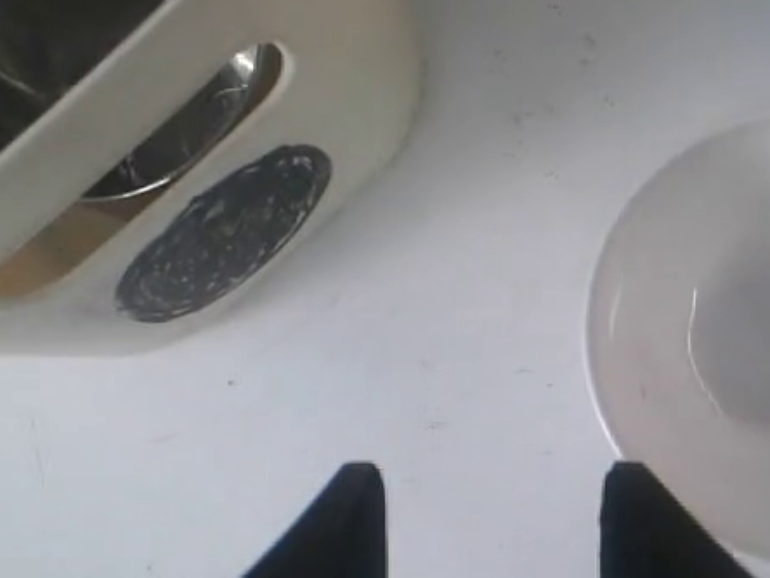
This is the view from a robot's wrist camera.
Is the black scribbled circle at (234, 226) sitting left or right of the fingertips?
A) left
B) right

A

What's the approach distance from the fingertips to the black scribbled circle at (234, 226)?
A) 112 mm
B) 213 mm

A

